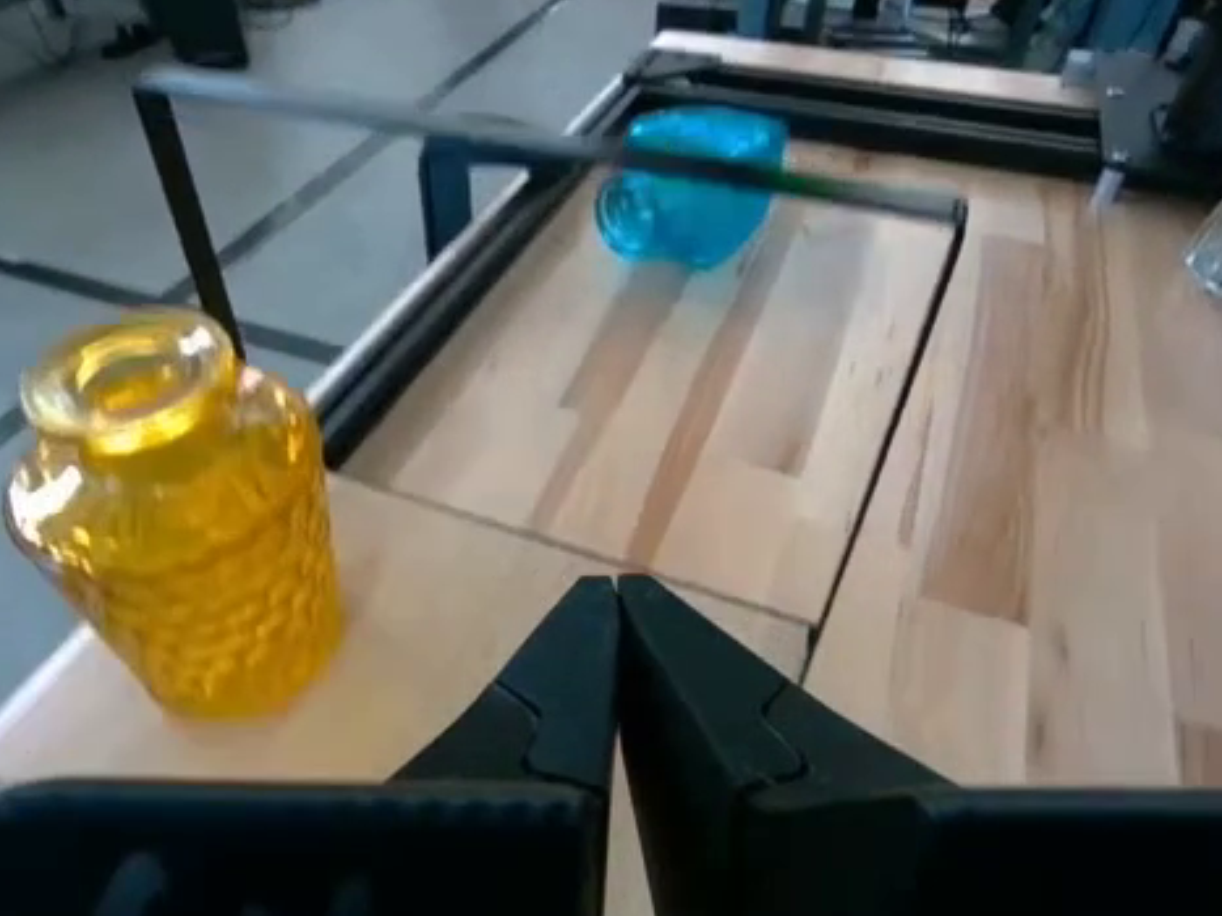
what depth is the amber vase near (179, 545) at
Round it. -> 7 inches.
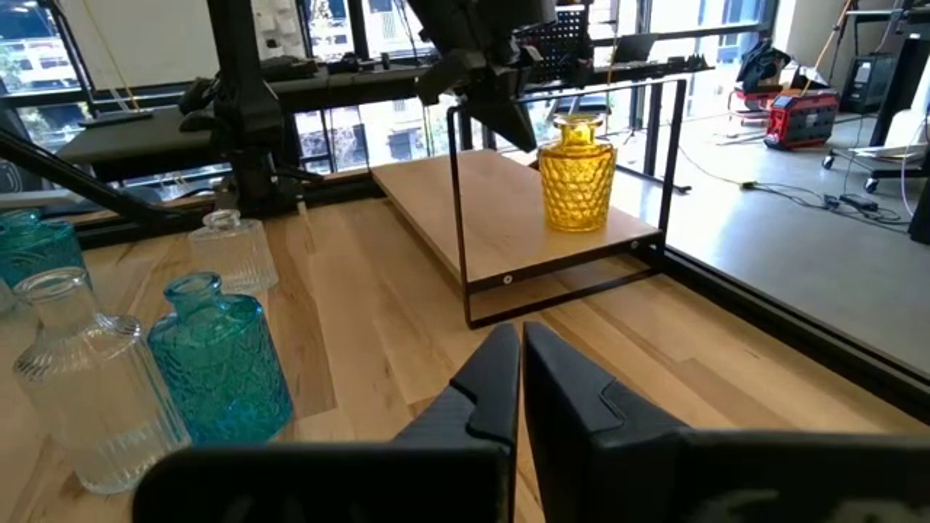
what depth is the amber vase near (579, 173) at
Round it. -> 17 inches.
